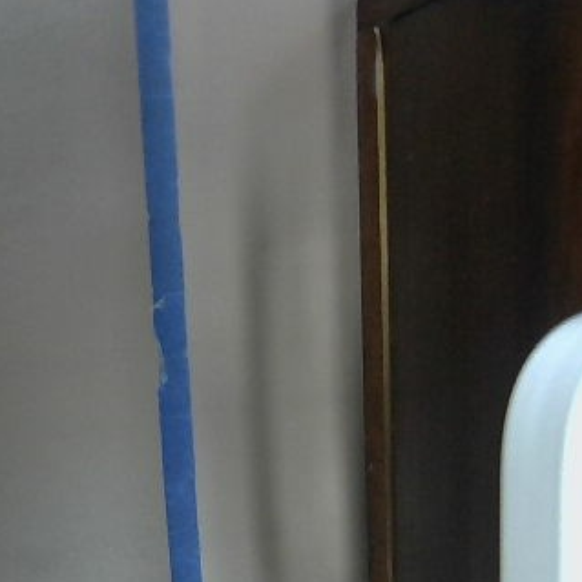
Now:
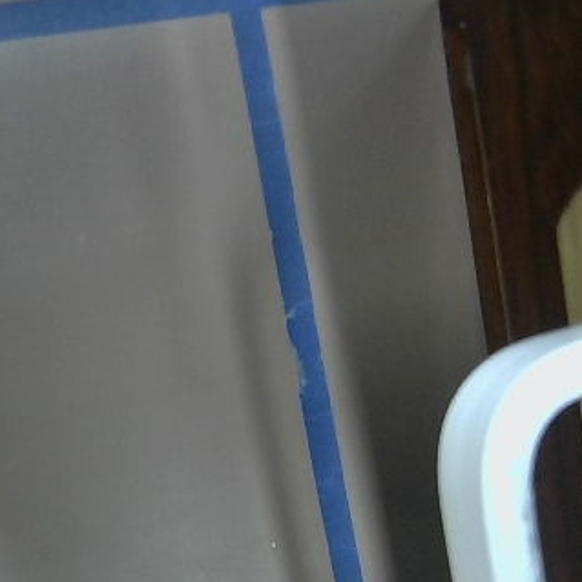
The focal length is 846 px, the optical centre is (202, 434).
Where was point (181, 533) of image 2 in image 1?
[8, 524]
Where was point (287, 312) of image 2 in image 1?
[155, 302]
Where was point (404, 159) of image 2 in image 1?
[299, 160]
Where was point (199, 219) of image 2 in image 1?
[70, 187]
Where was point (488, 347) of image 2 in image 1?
[363, 370]
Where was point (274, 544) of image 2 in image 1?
[111, 548]
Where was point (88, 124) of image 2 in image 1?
out of view
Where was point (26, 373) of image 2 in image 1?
out of view
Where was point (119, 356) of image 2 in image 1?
out of view
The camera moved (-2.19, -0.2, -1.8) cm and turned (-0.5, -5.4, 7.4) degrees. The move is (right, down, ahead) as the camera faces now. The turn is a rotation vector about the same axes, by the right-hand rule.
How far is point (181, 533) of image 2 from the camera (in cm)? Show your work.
Match in image 1: (8, 524)
Lens distortion: small
With the camera's turn undone = (8, 524) rotated by (0.5, 5.4, -7.4) degrees = (103, 534)
Disparity in x = 103 - 181 = -78 px
Pixels from centre = 103 - 202 = -99 px
Depth = (focal length · move right - pixels from centre · move ahead) / disparity = (846 · (-2.19) - (-99) · (-1.8)) / (-78) = (-1852.74 - 178.2) / (-78) = -2030.94 / (-78) = 26.0 cm
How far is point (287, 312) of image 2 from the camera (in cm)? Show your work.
Match in image 1: (155, 302)
Lens distortion: small
With the camera's turn undone = (155, 302) rotated by (0.5, 5.4, -7.4) degrees = (217, 297)
Disparity in x = 217 - 287 = -70 px
Pixels from centre = 217 - 202 = 15 px
Depth = (focal length · move right - pixels from centre · move ahead) / disparity = (846 · (-2.19) - 15 · (-1.8)) / (-70) = (-1852.74 - (-27)) / (-70) = -1825.74 / (-70) = 26.1 cm
